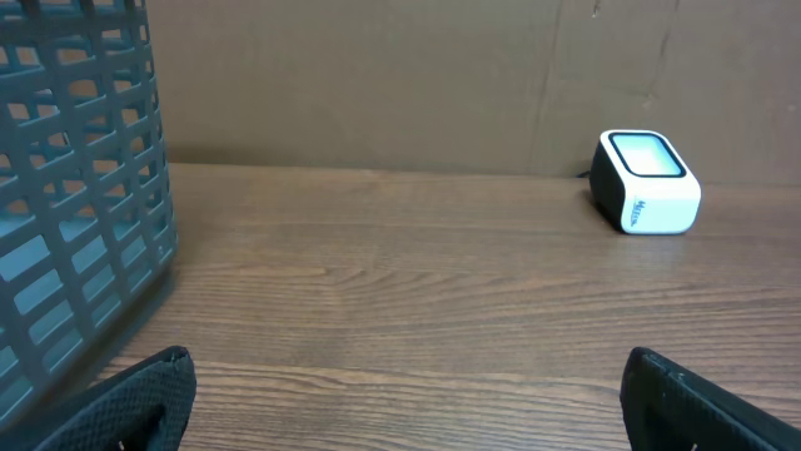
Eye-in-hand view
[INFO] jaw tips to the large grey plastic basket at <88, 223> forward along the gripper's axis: 161 millimetres
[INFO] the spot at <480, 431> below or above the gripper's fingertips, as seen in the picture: Below
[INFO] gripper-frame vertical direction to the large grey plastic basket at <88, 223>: Down
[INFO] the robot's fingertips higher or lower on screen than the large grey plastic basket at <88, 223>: Lower
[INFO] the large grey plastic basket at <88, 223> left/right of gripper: Left
